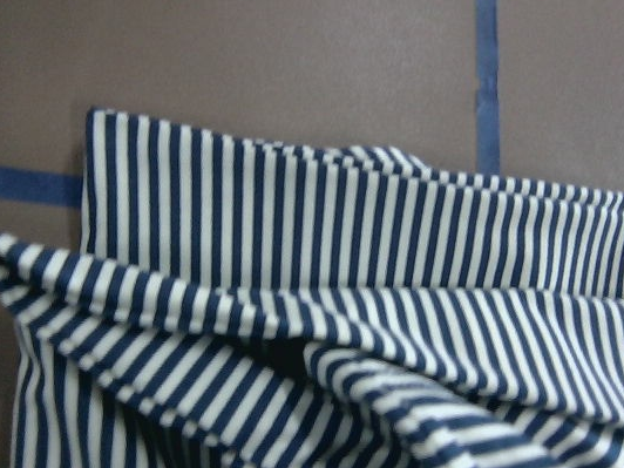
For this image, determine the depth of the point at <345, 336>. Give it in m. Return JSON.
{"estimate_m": 0.155}
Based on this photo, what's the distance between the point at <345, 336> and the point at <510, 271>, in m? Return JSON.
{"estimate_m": 0.072}
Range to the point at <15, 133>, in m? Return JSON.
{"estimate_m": 0.167}
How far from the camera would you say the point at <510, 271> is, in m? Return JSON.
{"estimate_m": 0.193}
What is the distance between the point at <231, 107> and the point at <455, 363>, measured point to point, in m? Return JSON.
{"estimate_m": 0.111}
